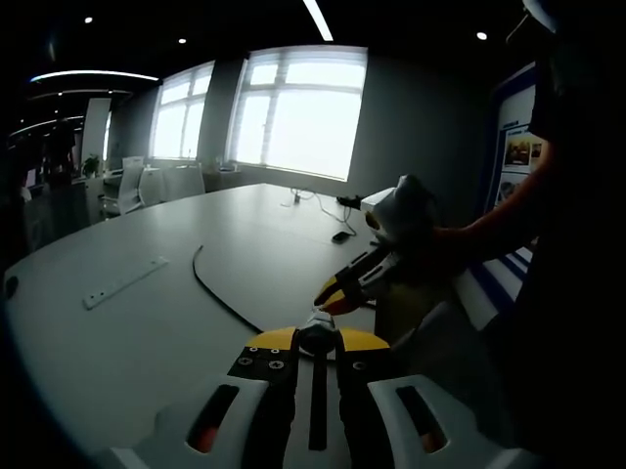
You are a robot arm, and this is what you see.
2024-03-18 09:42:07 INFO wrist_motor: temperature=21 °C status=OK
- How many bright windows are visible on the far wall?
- Two bright windows are visible.
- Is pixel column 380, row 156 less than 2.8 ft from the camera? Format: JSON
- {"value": false}
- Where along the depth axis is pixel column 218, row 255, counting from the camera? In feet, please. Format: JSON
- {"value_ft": 1.9}
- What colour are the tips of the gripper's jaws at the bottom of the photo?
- The tips of the jaws are yellow.
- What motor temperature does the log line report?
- 21 °C
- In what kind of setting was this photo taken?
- The photo was taken in an office or meeting room.
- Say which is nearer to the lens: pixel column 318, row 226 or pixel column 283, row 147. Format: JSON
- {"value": "pixel column 318, row 226"}
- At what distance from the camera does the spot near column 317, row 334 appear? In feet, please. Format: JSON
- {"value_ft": 0.4}
